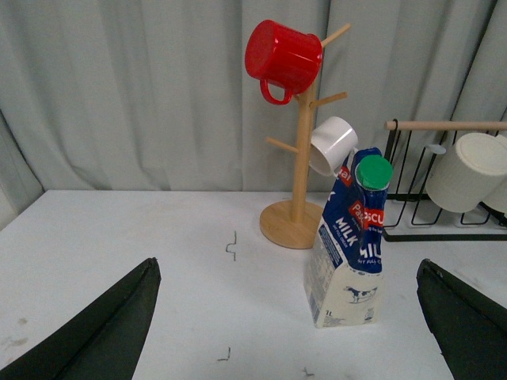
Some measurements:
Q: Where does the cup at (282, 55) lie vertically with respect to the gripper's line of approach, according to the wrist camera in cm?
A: 2.8 cm up.
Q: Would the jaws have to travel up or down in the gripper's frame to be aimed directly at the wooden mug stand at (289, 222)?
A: Down.
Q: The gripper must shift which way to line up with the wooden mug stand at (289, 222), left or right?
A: Right.
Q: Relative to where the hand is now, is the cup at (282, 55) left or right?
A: Right.
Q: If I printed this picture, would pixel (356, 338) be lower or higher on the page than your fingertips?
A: Lower.
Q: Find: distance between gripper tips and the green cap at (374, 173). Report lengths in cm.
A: 20.8 cm.
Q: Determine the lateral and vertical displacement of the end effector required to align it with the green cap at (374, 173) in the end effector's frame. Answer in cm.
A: 9.9 cm right, 5.5 cm down.
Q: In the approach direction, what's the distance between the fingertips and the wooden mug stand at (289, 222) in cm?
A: 35.9 cm.
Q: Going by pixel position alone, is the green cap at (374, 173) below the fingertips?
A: No.
